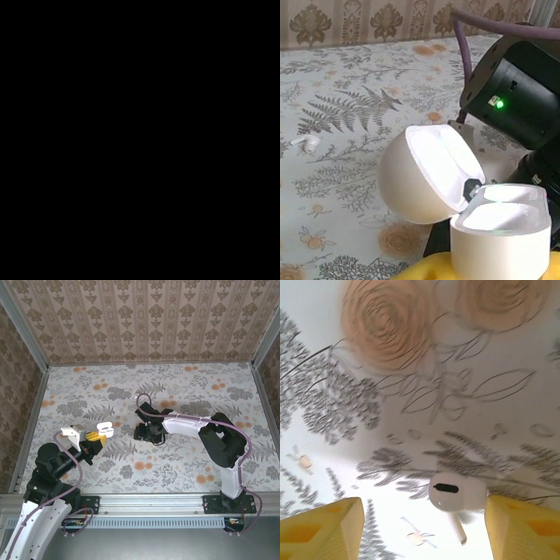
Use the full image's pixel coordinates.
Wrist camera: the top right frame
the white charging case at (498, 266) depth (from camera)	7.4 centimeters
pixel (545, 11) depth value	95.3 centimeters
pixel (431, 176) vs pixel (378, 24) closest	pixel (431, 176)
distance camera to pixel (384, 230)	41.2 centimeters
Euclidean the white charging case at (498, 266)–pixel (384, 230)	34.8 centimeters
